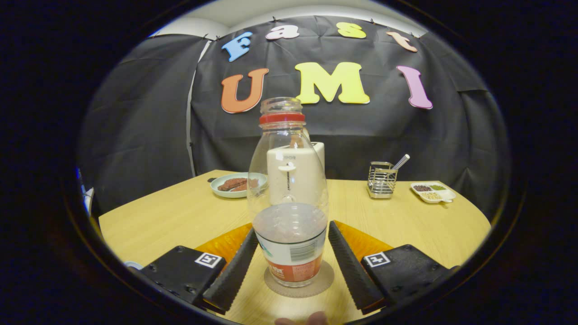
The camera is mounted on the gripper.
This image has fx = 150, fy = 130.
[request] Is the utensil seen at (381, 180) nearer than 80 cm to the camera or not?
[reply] Yes.
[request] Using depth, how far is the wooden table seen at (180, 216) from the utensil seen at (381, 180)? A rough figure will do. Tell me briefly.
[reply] Just about 56 cm.
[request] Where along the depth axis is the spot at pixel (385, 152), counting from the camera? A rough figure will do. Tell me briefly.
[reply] About 54 cm from the camera.
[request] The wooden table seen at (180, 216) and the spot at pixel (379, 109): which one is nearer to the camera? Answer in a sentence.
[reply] It looks like the wooden table seen at (180, 216) is nearer.
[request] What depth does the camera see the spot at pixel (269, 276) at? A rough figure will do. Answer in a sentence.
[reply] That's 14 cm.
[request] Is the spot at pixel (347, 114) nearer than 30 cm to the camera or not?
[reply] No.
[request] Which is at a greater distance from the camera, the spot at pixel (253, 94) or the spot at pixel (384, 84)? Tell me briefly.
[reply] Looks like the spot at pixel (253, 94).
